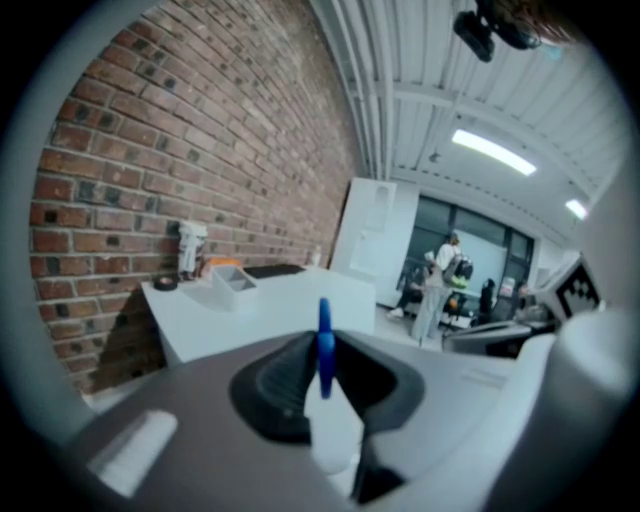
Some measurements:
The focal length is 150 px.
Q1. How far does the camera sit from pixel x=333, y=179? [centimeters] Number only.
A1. 139.4

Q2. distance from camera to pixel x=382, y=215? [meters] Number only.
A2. 1.748

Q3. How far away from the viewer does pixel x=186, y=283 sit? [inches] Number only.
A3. 14.9

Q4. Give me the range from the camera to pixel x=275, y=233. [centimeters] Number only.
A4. 85.2

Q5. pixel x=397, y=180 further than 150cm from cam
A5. yep

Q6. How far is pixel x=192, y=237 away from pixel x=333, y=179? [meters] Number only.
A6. 1.354

